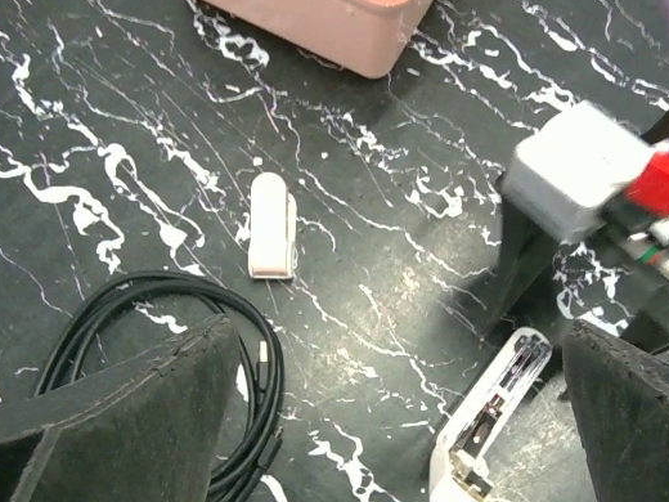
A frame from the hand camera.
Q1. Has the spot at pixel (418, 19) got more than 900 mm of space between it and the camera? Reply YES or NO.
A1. NO

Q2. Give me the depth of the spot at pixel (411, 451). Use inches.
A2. approx. 13.9 in

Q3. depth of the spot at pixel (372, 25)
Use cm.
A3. approx. 36.2 cm

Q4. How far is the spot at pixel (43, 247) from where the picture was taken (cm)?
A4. approx. 40.3 cm

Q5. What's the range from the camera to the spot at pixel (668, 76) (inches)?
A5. approx. 17.3 in

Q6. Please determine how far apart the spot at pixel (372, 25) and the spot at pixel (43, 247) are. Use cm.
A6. approx. 26.6 cm

